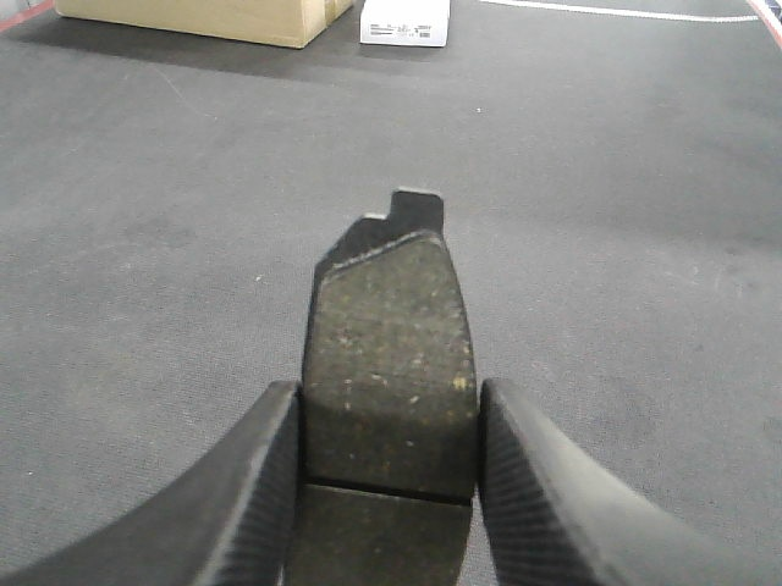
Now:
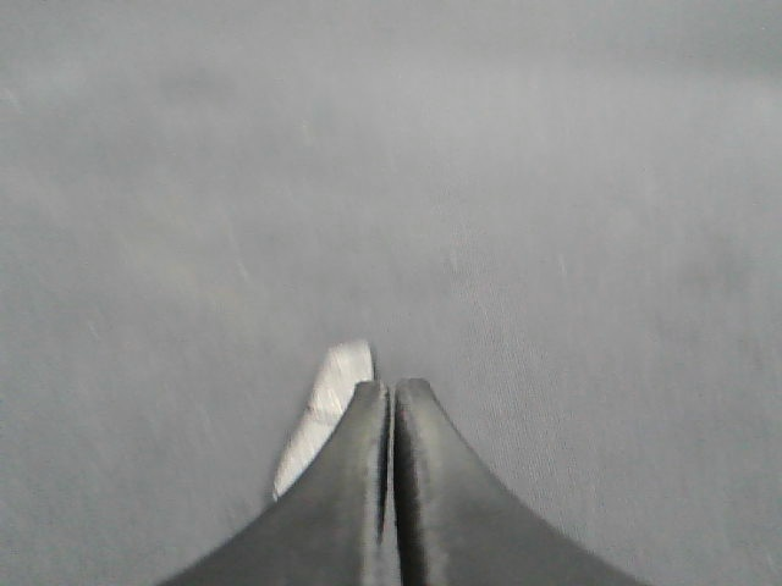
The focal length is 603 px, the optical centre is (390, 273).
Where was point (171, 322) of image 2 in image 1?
[107, 464]
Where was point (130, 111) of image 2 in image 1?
[89, 245]
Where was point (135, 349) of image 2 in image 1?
[67, 493]
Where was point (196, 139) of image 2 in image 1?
[150, 275]
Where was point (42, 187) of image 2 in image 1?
out of view
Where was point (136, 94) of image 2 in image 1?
[97, 228]
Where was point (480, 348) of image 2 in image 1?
hidden
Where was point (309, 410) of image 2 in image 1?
hidden
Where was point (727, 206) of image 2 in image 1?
[635, 358]
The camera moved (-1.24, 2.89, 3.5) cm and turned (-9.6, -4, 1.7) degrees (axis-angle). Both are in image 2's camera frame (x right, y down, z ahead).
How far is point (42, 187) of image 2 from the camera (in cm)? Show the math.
In image 1: out of view, so can't triangulate
Estimated depth: about 47.5 cm
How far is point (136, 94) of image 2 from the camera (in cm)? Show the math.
In image 1: (97, 228)
Lens distortion: small
Without the rotation = (97, 228) rotated by (9.6, 4, -1.7) degrees = (138, 135)
Parallax in y = 135 - 94 = 41 px
Pixels from centre = 135 - 273 = -138 px
Depth = (focal length * move down - pixels from centre * move ahead) / parallax = (603 * 2.89 - (-138) * 3.5) / 41 = (1742.67 - (-483)) / 41 = 2225.67 / 41 = 54.3 cm
